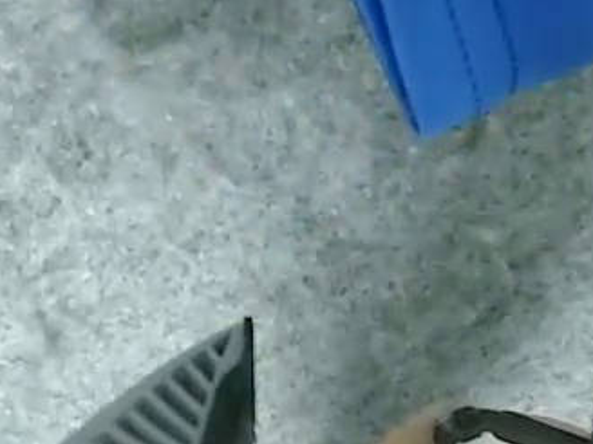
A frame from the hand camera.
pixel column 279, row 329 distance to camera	176 millimetres
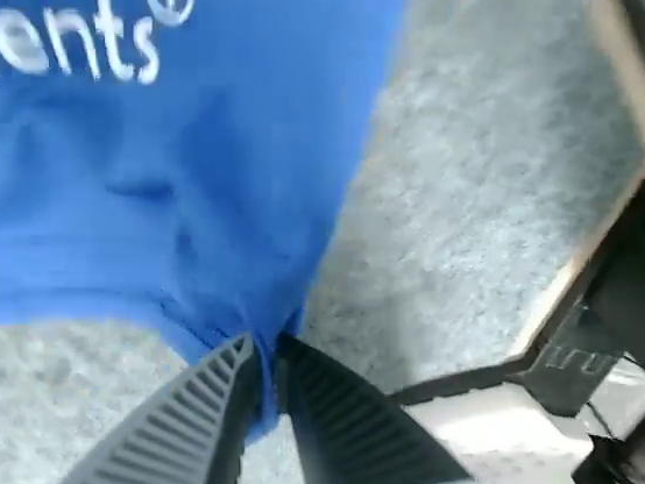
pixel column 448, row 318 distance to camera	198 millimetres
